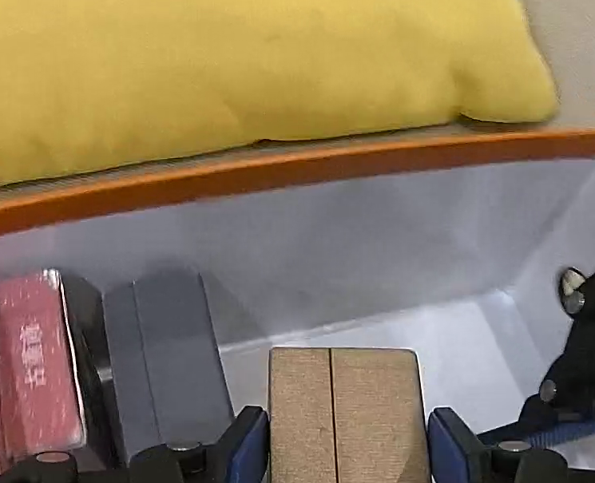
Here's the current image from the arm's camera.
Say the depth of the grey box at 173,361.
Somewhere near 0.169 m.
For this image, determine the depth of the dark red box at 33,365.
Somewhere near 0.141 m.
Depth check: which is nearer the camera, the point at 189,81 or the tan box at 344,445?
Closer: the tan box at 344,445
